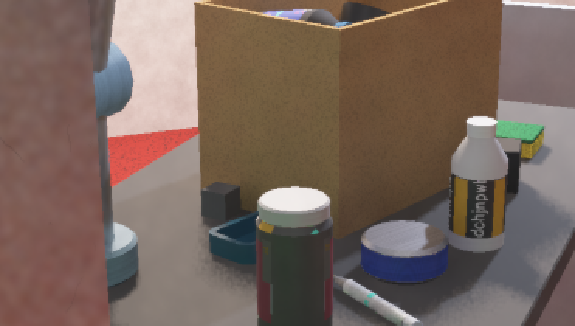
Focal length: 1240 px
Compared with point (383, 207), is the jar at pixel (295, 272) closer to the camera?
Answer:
Yes.
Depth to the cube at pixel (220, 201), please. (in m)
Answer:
Approx. 1.33 m.
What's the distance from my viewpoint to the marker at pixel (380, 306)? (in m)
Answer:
Approx. 1.10 m.
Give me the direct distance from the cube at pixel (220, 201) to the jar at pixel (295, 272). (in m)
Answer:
Approx. 0.34 m.
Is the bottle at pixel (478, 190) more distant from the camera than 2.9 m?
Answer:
No.
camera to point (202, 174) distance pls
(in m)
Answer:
Approx. 1.40 m.
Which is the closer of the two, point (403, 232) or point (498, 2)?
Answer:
Point (403, 232).
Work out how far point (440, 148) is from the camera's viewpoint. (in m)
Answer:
Approx. 1.39 m.
